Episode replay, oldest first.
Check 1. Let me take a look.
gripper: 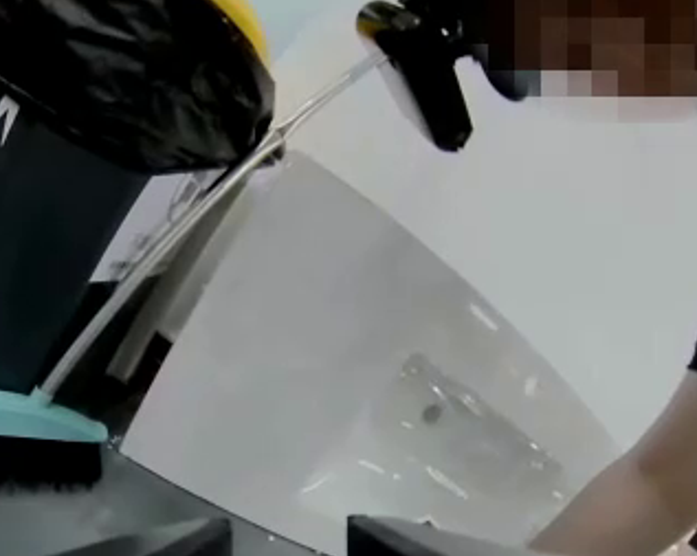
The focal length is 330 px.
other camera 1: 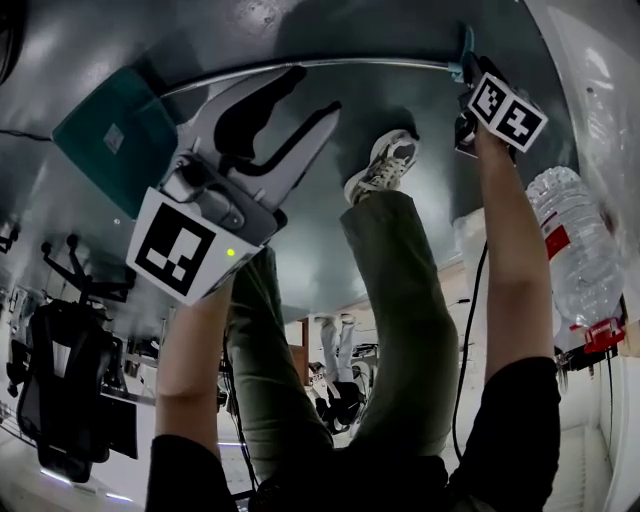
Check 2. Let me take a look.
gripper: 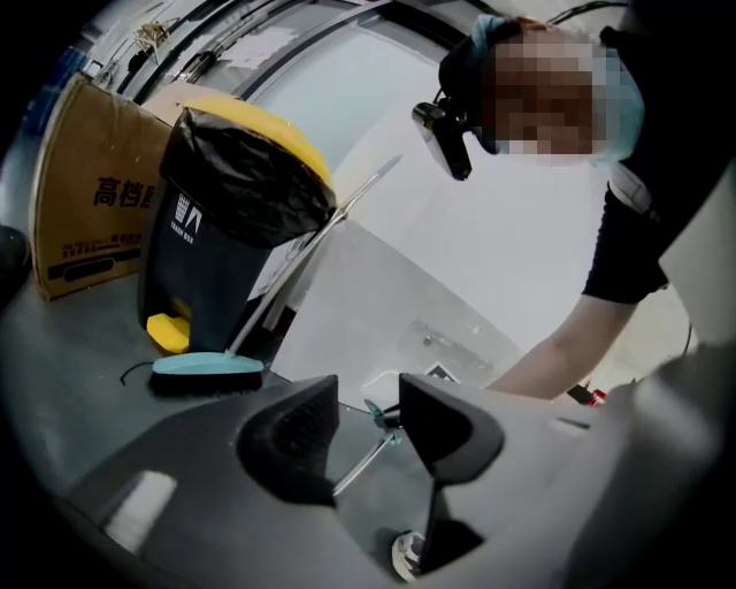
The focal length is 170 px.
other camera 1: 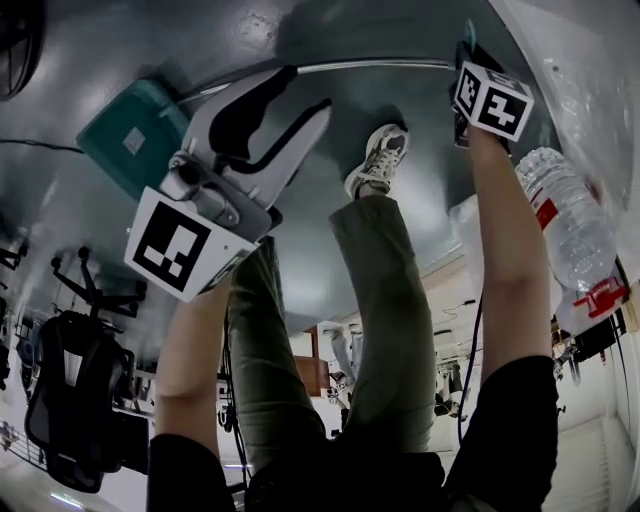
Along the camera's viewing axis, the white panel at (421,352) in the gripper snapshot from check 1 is 44.5 cm out.
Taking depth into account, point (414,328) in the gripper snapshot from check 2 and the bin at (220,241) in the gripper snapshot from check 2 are 47.5 cm apart.
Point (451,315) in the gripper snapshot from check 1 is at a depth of 44.7 cm.
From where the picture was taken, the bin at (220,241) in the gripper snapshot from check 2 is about 21.4 cm away.
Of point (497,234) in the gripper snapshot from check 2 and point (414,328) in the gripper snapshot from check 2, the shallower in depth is point (414,328) in the gripper snapshot from check 2.
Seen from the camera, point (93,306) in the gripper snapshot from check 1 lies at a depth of 29.1 cm.
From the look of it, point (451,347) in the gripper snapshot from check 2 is 51.2 cm from the camera.
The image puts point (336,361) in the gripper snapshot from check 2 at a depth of 46.8 cm.
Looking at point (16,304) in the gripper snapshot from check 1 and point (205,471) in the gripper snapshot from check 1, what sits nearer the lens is point (16,304) in the gripper snapshot from check 1.
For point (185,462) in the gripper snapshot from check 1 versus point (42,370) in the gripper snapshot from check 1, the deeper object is point (185,462) in the gripper snapshot from check 1.
